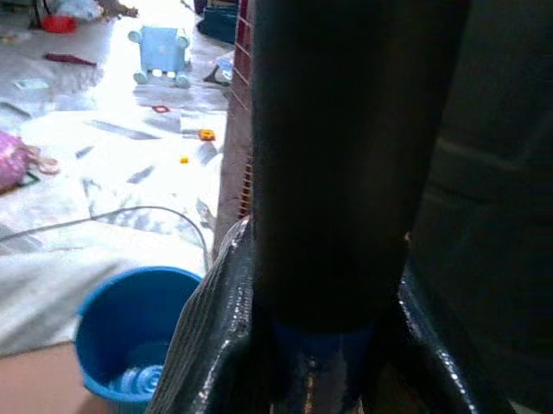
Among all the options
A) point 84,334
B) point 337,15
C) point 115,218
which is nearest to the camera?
point 337,15

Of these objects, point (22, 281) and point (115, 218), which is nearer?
point (22, 281)

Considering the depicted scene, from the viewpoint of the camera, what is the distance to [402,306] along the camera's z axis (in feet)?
0.197

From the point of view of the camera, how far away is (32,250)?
99.4 centimetres

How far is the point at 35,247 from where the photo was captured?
1004 mm

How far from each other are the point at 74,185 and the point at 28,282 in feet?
1.371

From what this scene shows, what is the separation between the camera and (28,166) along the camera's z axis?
1.218 meters

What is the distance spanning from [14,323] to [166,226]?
1.524 ft

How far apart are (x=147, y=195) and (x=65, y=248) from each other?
1.076 feet

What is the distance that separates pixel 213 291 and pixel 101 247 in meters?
1.116

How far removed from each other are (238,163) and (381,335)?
2.406ft

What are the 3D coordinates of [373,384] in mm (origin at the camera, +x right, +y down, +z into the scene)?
(18, 34, 65)

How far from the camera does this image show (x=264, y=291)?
0.061 meters

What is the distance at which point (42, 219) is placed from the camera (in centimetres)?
108.8

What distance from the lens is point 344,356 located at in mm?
62

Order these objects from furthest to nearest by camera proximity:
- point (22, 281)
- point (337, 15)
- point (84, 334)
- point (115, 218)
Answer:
point (115, 218)
point (22, 281)
point (84, 334)
point (337, 15)

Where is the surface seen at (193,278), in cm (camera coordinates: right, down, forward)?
(-16.9, 15.8, 72.7)

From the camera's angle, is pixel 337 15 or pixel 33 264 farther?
pixel 33 264

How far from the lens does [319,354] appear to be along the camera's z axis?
0.061 metres

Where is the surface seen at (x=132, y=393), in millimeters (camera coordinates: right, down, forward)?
(-304, 410, 748)

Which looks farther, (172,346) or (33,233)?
(33,233)

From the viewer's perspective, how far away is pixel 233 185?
835mm

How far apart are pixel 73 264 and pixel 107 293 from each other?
38.5cm
